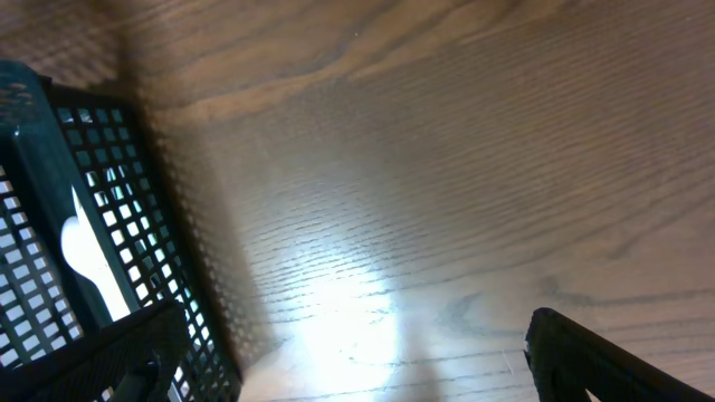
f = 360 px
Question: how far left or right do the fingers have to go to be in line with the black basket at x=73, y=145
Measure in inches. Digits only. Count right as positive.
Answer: -6.0

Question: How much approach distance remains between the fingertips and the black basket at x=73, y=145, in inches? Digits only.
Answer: 4.5

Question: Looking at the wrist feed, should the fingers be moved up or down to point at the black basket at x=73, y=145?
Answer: up

